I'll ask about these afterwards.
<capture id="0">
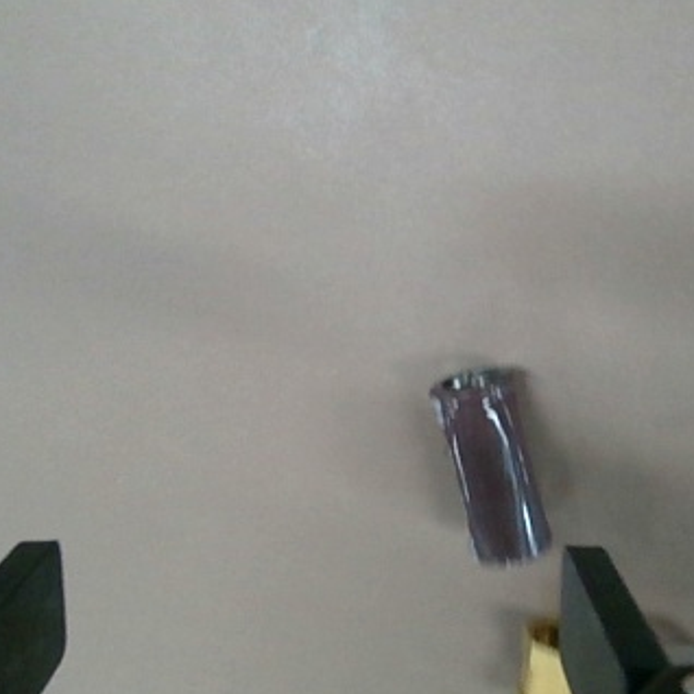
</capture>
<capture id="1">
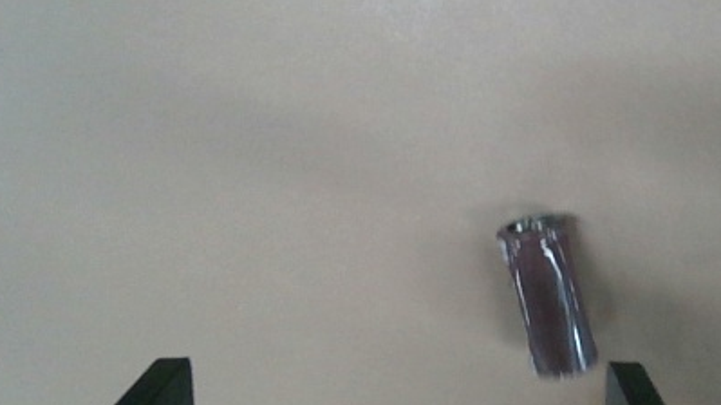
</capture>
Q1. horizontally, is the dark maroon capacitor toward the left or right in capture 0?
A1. Right

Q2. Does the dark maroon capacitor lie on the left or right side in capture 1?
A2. Right

